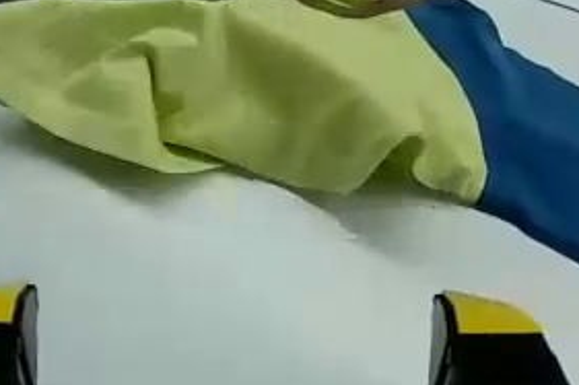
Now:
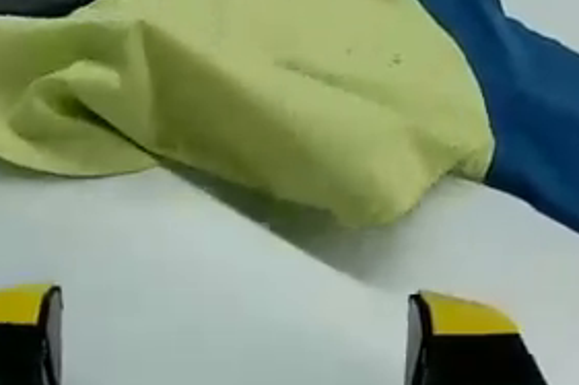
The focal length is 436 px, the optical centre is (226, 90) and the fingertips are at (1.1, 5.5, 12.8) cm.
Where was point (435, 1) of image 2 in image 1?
[434, 30]
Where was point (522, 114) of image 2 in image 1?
[515, 142]
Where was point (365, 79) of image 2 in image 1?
[366, 101]
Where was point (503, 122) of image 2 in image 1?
[496, 150]
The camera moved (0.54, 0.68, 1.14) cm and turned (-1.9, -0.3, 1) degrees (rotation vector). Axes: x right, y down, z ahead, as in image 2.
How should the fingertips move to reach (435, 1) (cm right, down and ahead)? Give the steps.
In image 1: (434, 30)
Lens distortion: too large to triangulate
Depth by eye ≈ 28.0 cm
Right of the camera ≈ 14.8 cm
Down from the camera ≈ -6.4 cm
Offset = (right, down, depth) - fingertips = (14.8, -6.4, 28.0) - (1.1, 5.5, 12.8) = (13.7, -11.9, 15.2) cm
Would the fingertips close on that exact spot? no
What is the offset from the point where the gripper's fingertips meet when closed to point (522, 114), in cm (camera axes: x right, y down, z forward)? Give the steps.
In image 1: (515, 142)
Lens distortion: too large to triangulate
Depth by eye ≈ 19.3 cm
Right of the camera ≈ 15.7 cm
Down from the camera ≈ 1.3 cm
Offset = (right, down, depth) - fingertips = (15.7, 1.3, 19.3) - (1.1, 5.5, 12.8) = (14.6, -4.2, 6.5) cm
Would the fingertips close on that exact spot? no
